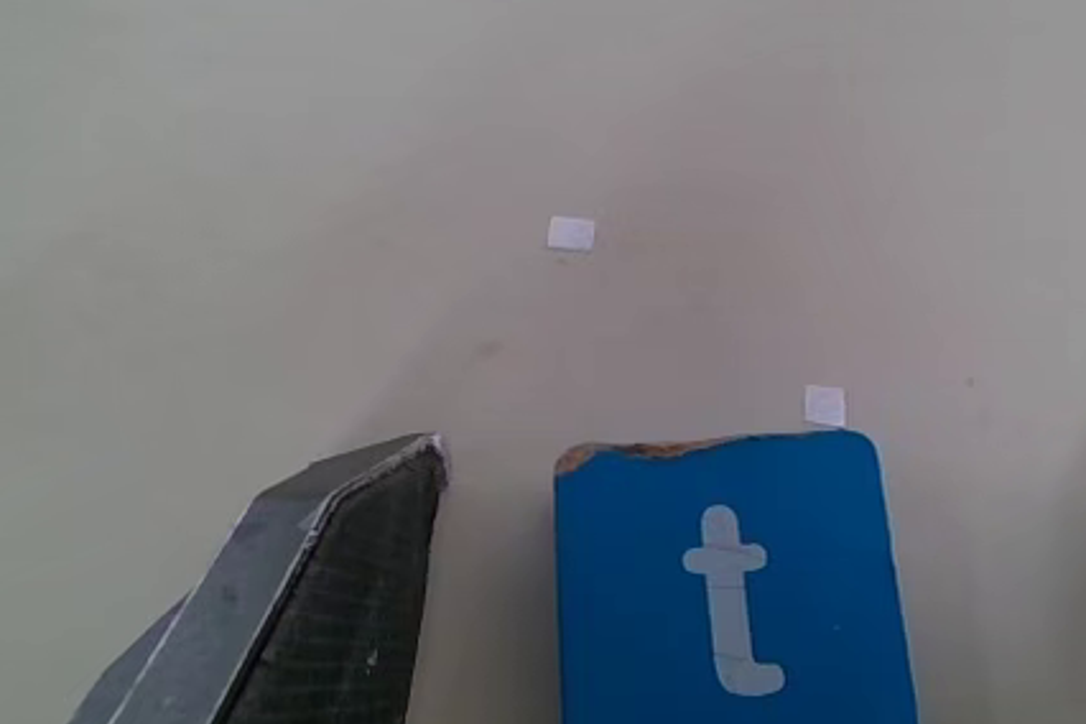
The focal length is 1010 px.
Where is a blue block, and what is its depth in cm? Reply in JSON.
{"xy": [732, 633], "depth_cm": 8.9}
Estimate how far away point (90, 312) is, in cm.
11.2
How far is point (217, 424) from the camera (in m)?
0.107
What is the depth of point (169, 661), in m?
0.062
